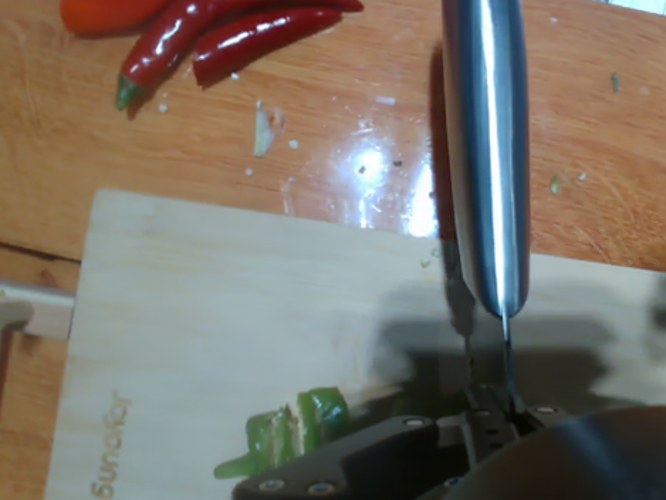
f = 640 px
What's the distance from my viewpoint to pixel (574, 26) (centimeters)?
Somewhere near 28.2 cm.
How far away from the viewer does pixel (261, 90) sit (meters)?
0.298 m from the camera.
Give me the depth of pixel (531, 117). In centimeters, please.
Around 28.2 cm.
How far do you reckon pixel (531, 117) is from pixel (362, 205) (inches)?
approx 3.4 in
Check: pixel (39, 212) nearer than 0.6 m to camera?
yep
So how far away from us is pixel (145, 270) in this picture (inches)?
I'd estimate 11.1 in.
